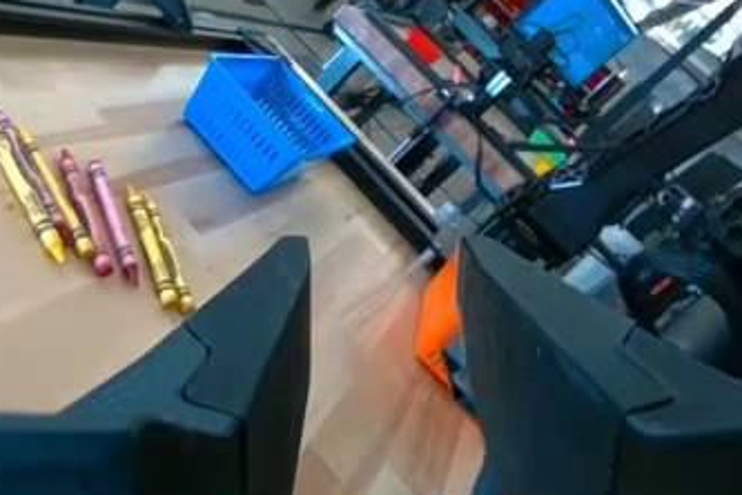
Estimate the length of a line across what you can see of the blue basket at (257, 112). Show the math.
Actual size: about 10.7 cm
Edge pixels: (210, 61), (304, 166)
Apparent size = sqrt((304 - 210)^2 + (166 - 61)^2) = 141 px
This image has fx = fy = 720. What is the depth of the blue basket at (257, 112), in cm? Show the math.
Depth = focal length * actual size / apparent size = 720 * 10.7 / 141 = 54.6 cm
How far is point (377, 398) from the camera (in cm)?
47.9
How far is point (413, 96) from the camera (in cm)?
174.0
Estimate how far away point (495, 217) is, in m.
0.77
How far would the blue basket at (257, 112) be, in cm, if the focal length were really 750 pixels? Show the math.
Depth = focal length * actual size / apparent size = 750 * 10.7 / 141 = 56.9 cm
